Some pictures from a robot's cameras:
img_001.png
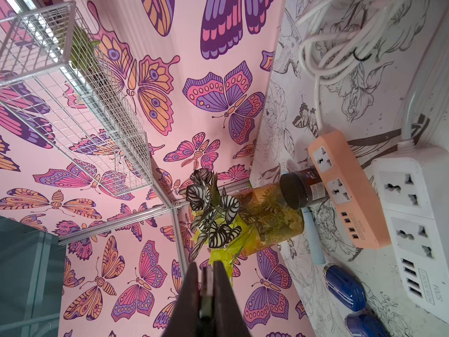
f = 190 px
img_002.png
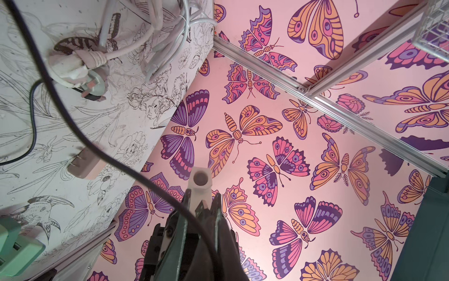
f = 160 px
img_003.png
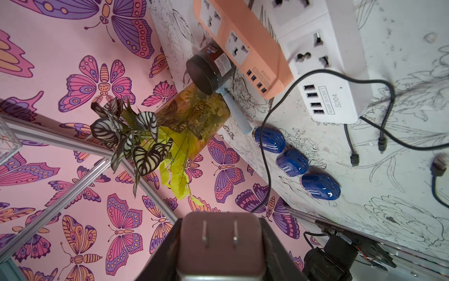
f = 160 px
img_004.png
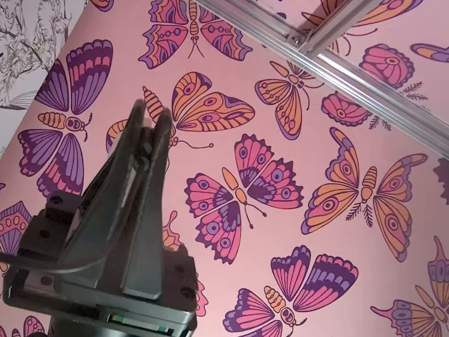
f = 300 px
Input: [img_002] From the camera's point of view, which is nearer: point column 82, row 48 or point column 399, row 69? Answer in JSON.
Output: {"value": "point column 82, row 48"}
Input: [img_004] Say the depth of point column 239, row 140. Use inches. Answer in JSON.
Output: {"value_in": 24.7}
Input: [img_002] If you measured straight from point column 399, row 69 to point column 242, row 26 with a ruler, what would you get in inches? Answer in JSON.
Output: {"value_in": 16.6}
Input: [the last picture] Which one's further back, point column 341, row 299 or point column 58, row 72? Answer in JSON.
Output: {"value": "point column 341, row 299"}
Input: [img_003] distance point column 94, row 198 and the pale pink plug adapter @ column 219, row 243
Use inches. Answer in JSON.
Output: {"value_in": 35.1}
